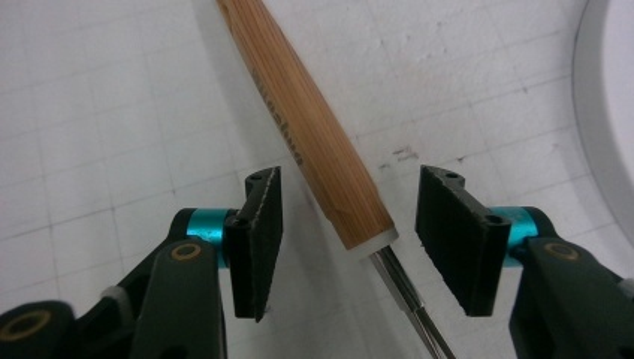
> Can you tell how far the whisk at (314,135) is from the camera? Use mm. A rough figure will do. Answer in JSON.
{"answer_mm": 103}
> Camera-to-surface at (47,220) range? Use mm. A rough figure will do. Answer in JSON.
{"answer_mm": 119}
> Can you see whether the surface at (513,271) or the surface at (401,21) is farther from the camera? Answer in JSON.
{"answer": "surface at (401,21)"}
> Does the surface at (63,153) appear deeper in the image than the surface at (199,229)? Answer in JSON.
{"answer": true}
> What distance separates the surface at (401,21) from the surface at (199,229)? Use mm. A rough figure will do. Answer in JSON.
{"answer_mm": 116}
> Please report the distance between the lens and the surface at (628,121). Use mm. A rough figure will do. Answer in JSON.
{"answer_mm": 114}
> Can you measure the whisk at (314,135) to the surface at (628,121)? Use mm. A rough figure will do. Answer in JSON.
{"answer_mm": 112}
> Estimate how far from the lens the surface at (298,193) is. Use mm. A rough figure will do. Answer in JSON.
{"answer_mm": 121}
